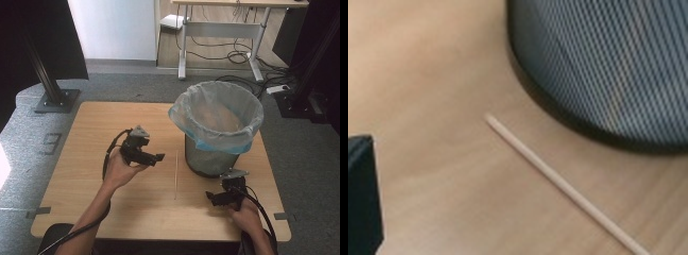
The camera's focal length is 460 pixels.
### Distance of the stick near <633, 243> from the lens?
23.7 centimetres

### If I'm looking through this camera, how far away is the spot at pixel <457, 179>?
25.3 centimetres

### Determine the distance from the spot at pixel <412, 184> to the stick near <633, 243>.
12.2 centimetres

### Which one's further back, the spot at pixel <678, 86> or the spot at pixel <623, 158>?
the spot at pixel <623, 158>

### From the camera, how far is the spot at pixel <495, 134>?
27.3 centimetres

### How far away does the spot at pixel <416, 170> sit from the point where this was shot?
25.5 centimetres

### Compute the depth of the spot at pixel <444, 175> in camera coordinates.
25.5 centimetres

